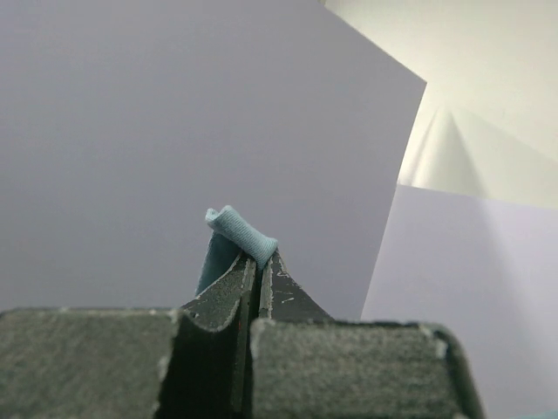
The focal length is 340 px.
(1) Between point column 383, row 329 and point column 495, row 401, which is nearer the lens?
Solution: Point column 383, row 329
(2) Between point column 406, row 304 and point column 83, row 109, which is nearer the lens?
Solution: Point column 83, row 109
(3) Between point column 452, row 143 and point column 125, row 261, which is nearer the lens?
Solution: Point column 125, row 261
(4) I want to know how far point column 526, row 295 is from the camera. No need to be exact.
Solution: 77 cm
